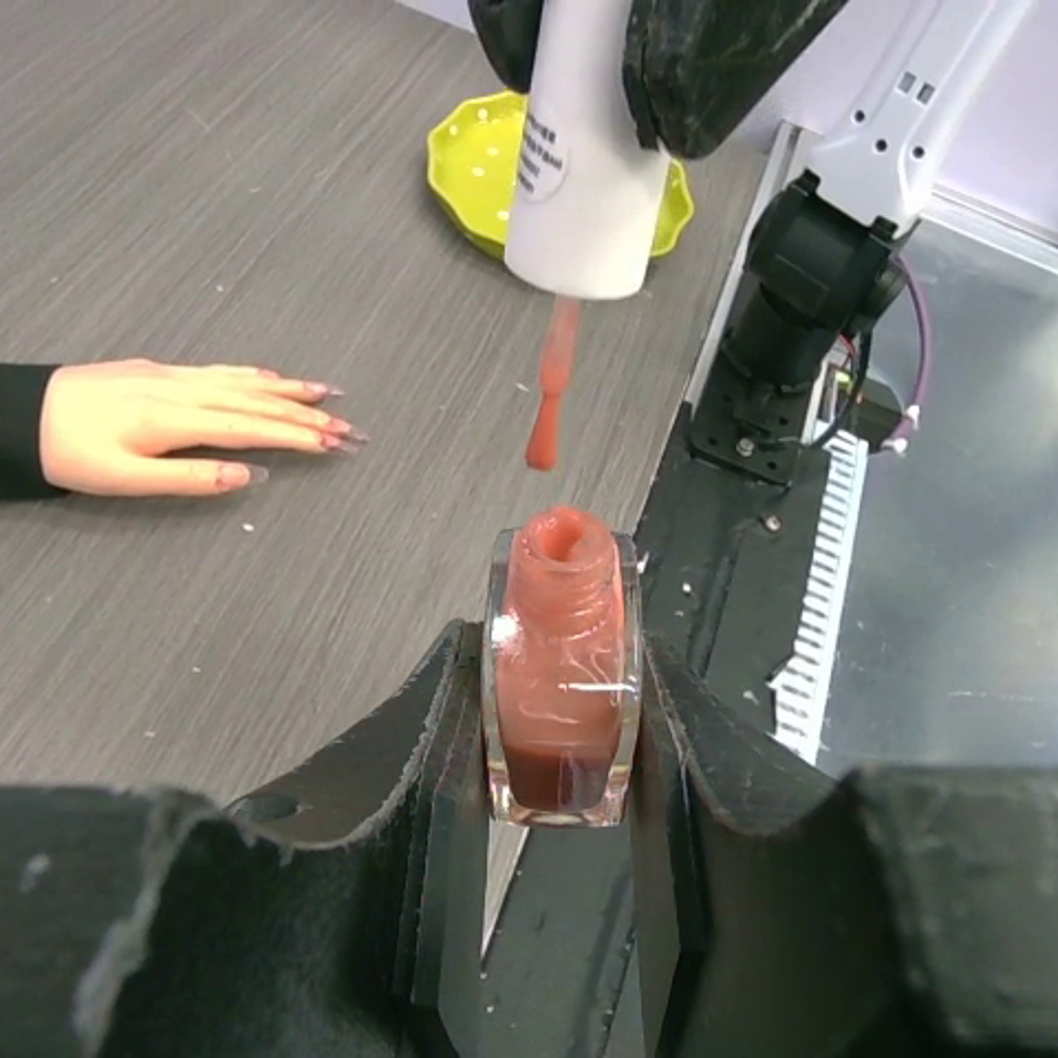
* **3D dist the bottle at (563, 666) to the yellow-green dotted dish at (474, 148):** 0.61 m.
* **estimated width of the bottle at (563, 666):** 0.02 m.
* **the bottle at (563, 666) end-to-end length:** 0.04 m.
* **farther target (the bottle at (563, 666), the yellow-green dotted dish at (474, 148)):** The yellow-green dotted dish.
